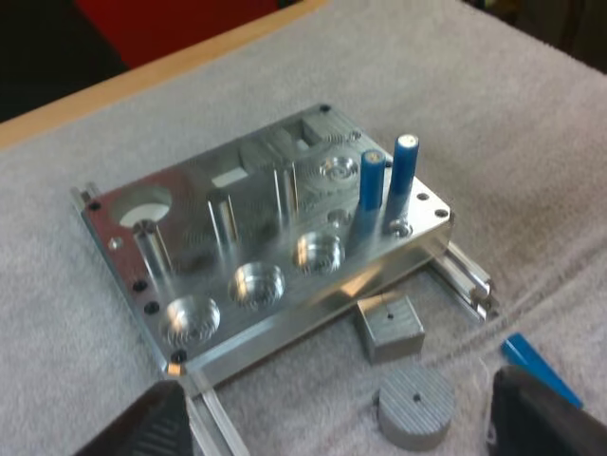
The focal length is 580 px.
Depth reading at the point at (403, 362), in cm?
Somewhere near 43.1 centimetres.
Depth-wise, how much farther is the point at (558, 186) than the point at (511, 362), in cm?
Looks like 12.1 centimetres.
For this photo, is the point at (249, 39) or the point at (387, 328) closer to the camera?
the point at (387, 328)
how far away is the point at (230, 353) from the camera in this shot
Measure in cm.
That's 38.8 centimetres.
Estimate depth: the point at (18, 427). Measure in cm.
The camera is 40.9 centimetres from the point at (18, 427).
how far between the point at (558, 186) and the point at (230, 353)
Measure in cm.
That's roughly 34.9 centimetres.
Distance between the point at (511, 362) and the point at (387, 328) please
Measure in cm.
My estimate is 9.5 centimetres.
